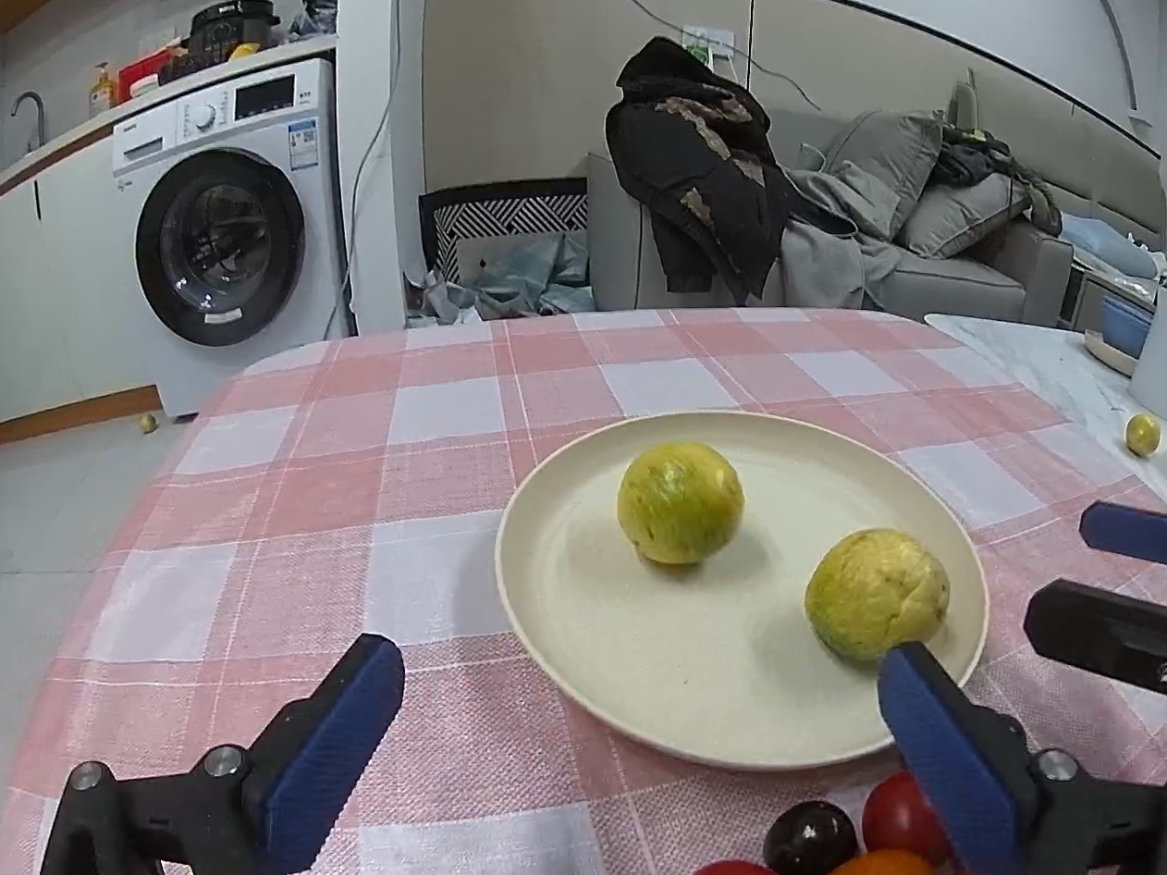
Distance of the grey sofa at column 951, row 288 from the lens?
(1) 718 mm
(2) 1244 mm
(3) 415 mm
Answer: 2
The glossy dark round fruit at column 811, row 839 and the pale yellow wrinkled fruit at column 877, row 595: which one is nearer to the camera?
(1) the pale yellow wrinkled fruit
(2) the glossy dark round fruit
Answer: 2
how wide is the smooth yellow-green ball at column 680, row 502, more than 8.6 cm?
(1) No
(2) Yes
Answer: 1
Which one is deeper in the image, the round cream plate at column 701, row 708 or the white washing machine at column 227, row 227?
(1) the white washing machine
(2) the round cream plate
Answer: 1
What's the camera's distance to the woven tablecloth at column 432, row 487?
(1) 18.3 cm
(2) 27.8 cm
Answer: 2
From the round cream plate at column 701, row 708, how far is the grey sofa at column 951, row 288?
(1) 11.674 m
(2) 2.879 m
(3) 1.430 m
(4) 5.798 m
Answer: 3
